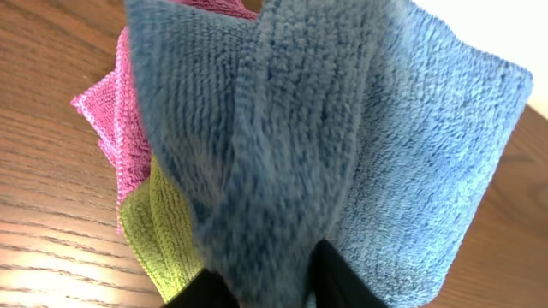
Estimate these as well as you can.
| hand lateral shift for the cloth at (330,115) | Right by 1.8 cm. |
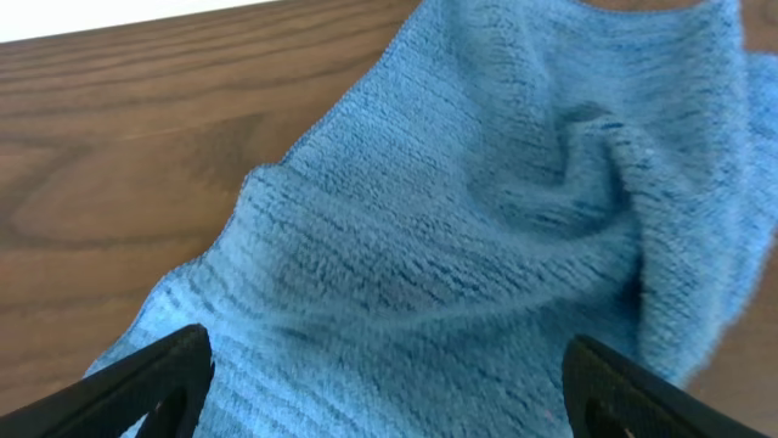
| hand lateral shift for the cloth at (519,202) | Right by 4.9 cm. |
